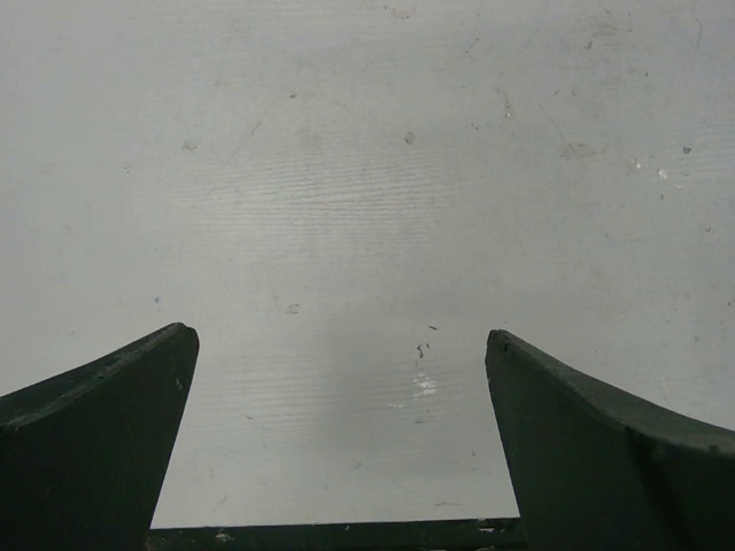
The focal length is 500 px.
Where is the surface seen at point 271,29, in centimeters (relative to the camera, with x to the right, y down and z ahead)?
(-5.9, -15.2, 30.6)

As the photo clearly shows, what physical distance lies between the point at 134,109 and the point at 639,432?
1.068ft

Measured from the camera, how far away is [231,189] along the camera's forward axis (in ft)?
1.012

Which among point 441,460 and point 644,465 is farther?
point 441,460

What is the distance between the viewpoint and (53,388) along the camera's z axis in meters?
0.091

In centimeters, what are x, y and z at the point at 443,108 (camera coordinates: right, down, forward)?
(4.6, -10.2, 30.5)

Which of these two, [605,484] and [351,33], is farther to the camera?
[351,33]

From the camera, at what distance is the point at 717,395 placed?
30.6 cm

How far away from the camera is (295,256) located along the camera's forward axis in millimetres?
309

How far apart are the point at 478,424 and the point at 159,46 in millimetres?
309

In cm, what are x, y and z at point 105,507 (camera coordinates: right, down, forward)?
(-5.2, 4.6, 9.6)

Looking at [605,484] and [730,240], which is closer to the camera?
[605,484]

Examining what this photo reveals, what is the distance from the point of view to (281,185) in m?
0.308

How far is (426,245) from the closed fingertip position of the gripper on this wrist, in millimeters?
169

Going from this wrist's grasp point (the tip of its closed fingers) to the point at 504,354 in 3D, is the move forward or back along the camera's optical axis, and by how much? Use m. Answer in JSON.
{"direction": "back", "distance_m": 0.018}

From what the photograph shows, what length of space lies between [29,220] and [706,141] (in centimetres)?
42.4

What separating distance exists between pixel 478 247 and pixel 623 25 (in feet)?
0.521

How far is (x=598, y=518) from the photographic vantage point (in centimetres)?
7.9

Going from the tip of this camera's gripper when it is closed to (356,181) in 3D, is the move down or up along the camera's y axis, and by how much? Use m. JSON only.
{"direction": "up", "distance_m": 0.076}

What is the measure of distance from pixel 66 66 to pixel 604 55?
0.334 m

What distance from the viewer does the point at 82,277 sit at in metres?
0.311

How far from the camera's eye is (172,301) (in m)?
0.311

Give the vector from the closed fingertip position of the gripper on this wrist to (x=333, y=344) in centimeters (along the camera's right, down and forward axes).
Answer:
(-1.3, 2.5, 16.1)

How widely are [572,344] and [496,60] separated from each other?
0.180 metres

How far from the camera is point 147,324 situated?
31.1 centimetres
